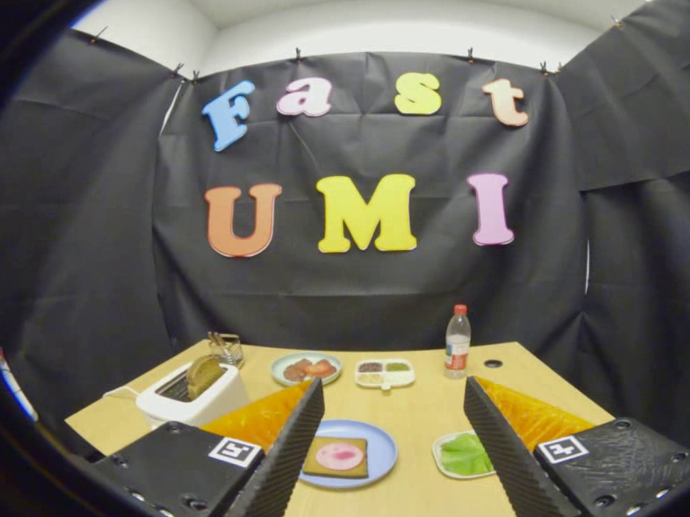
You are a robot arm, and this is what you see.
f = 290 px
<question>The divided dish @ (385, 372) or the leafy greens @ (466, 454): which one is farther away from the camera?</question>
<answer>the divided dish</answer>
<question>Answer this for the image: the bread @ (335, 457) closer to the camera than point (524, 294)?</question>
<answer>yes</answer>
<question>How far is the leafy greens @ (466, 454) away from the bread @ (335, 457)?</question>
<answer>22.4 cm</answer>
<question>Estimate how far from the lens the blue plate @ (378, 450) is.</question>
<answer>39.7 cm</answer>
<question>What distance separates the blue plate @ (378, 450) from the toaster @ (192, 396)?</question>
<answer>32.6 cm</answer>
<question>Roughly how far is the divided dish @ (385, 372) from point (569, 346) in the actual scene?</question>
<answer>83.3 cm</answer>
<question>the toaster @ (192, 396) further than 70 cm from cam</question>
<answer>no</answer>
